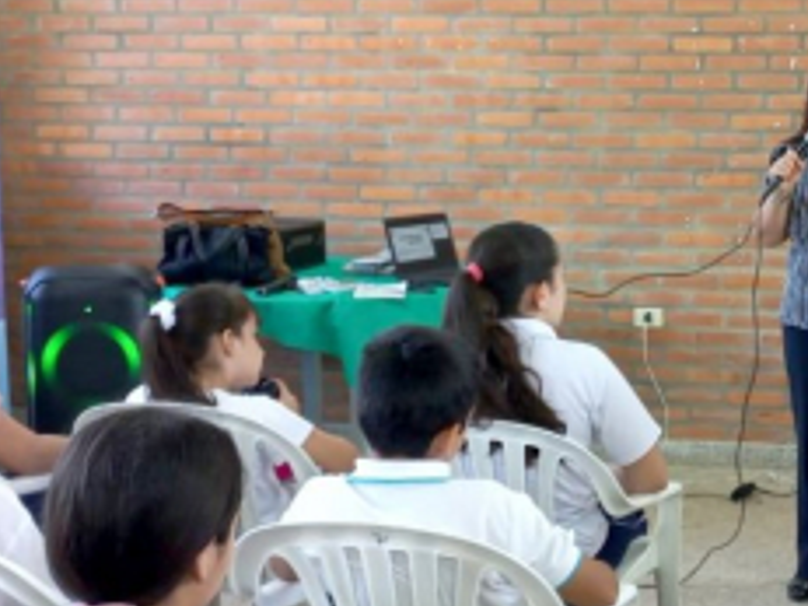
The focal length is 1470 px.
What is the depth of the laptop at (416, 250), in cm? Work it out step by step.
Edge pixels: (387, 250), (456, 250)
Physical size ≈ 21.6 cm
Size in the image = 456 − 387 = 69 px
Distance = focal length × physical size ÷ size in the image = 1470 × 21.6 ÷ 69 = 460.2 cm
